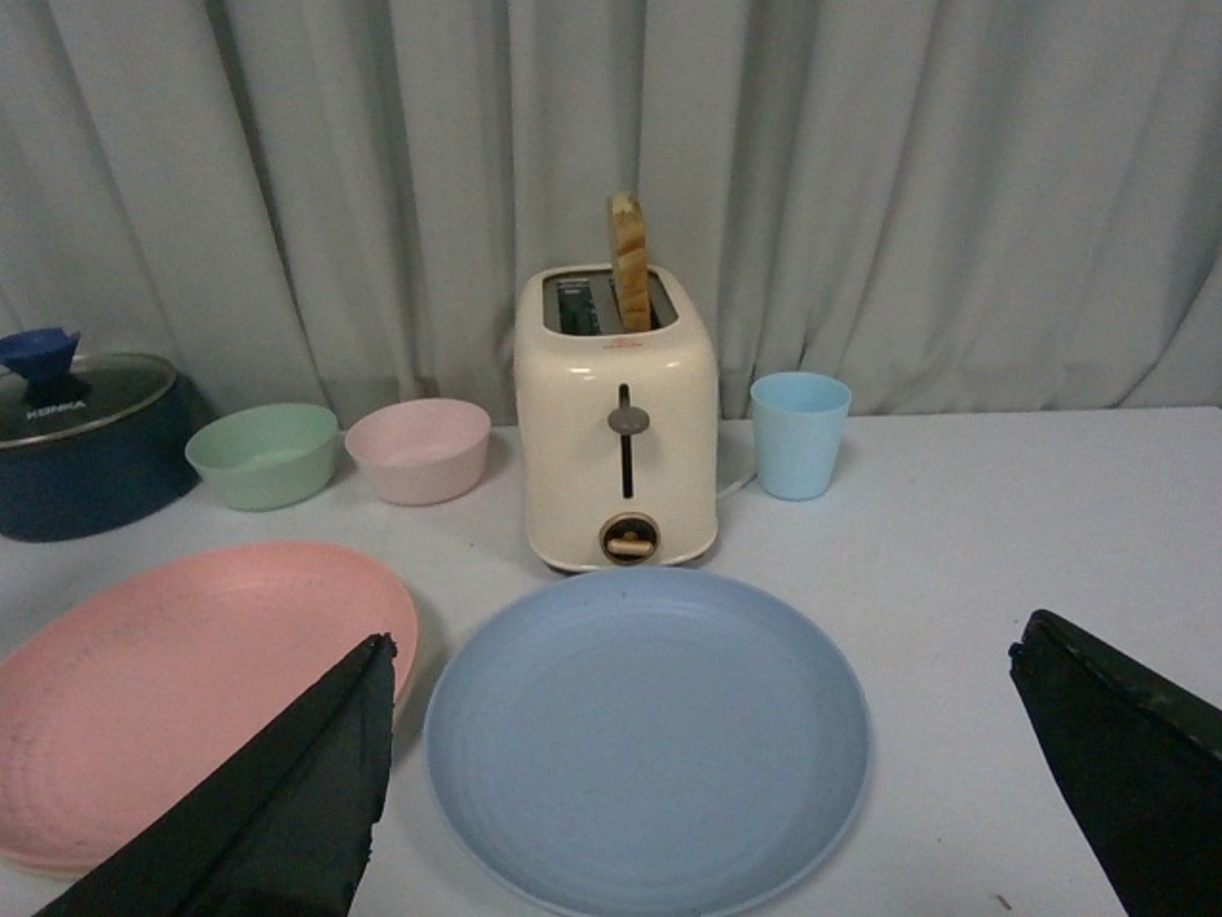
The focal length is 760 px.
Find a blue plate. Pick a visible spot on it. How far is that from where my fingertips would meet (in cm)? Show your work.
Where the fingertips would meet: pixel (672, 638), depth: about 10.0 cm
Blue plate: pixel (646, 736), depth: about 40.2 cm
Forward = object depth - fingertip depth = 40.2 - 10.0 = 30.2 cm
Right of the fingertips: about 1.0 cm
Down from the fingertips: about 12.0 cm
Total distance = sqrt(forward^2 + right^2 + down^2) = sqrt(30.2^2 + 1.0^2 + 12.0^2) = 32.5 cm
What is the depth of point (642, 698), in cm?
42.5
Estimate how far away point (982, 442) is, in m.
0.68
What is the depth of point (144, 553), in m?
0.57
